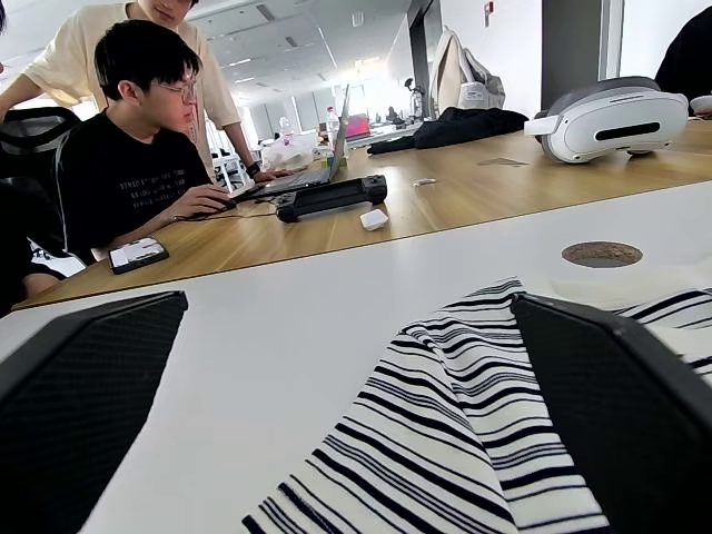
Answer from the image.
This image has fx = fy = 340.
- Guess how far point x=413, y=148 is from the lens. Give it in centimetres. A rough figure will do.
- It's 124 centimetres away.
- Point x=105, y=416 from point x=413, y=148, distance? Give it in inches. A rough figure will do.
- Around 52 inches.
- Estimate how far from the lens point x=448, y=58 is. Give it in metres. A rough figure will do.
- That's 1.37 metres.
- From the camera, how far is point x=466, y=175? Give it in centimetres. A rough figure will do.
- Around 62 centimetres.
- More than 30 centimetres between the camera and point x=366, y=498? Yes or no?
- no
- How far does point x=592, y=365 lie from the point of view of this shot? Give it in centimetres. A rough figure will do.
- Somewhere near 6 centimetres.
